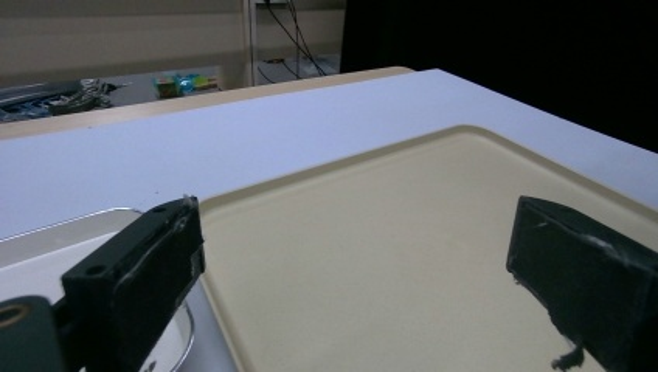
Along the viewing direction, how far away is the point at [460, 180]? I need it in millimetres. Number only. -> 374
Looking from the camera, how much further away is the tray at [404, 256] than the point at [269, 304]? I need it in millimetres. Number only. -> 48
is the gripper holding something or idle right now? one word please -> idle
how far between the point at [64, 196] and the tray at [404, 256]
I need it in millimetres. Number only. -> 306
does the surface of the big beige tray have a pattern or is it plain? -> it's plain, with no obvious pattern on it.
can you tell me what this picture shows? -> a dark two-fingered gripper is over an empty beige tray on a pale table, with part of a white tray or dish at the left and some clutter in the background.
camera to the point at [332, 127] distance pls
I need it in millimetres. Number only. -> 456
